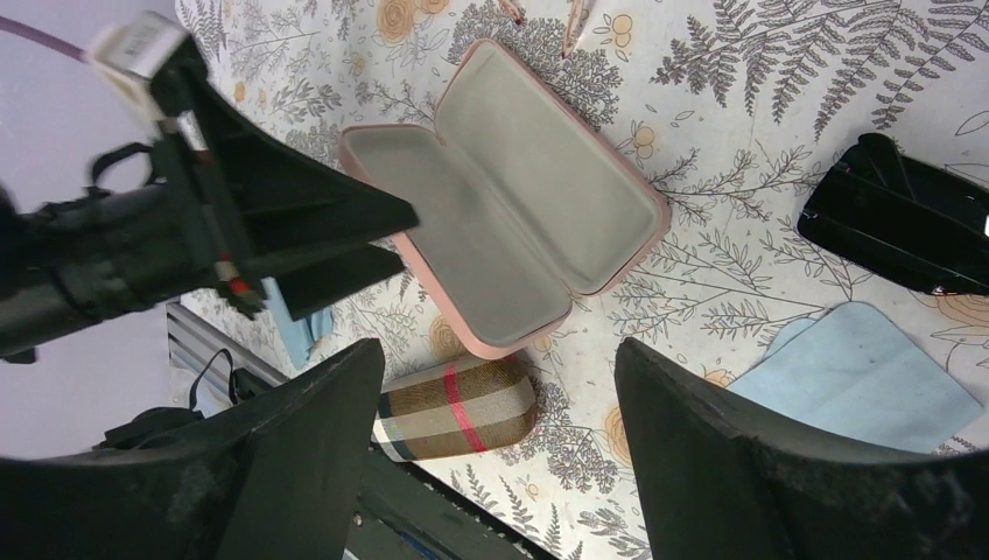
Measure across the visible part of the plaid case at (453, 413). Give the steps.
Real size: about 6.1 cm
Edges: (446, 364), (459, 454)
Apparent size = sqrt((459 - 446)^2 + (454 - 364)^2) = 91 px
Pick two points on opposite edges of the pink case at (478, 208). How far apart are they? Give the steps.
Real size: about 12.5 cm
Edges: (407, 259), (592, 129)
Apparent size = sqrt((592 - 407)^2 + (259 - 129)^2) = 226 px
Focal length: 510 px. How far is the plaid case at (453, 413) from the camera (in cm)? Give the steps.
Depth = focal length * real size / apparent size = 510 * 6.1 / 91 = 34.2 cm
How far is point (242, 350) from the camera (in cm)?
56.7
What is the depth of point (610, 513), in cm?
30.3
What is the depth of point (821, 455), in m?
0.06
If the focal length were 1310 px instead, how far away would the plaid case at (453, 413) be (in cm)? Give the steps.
Depth = focal length * real size / apparent size = 1310 * 6.1 / 91 = 87.8 cm
